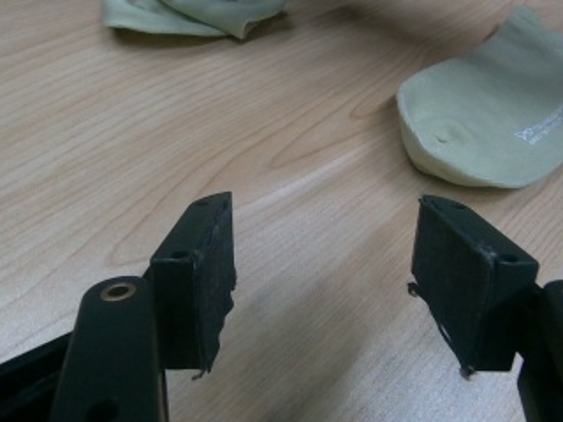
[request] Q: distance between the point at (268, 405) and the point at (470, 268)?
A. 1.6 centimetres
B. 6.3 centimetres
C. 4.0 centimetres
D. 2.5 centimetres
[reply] B.
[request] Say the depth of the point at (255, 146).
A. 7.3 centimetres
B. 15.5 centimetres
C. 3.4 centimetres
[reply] B.
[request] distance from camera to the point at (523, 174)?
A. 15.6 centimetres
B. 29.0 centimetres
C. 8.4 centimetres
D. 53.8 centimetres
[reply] A.
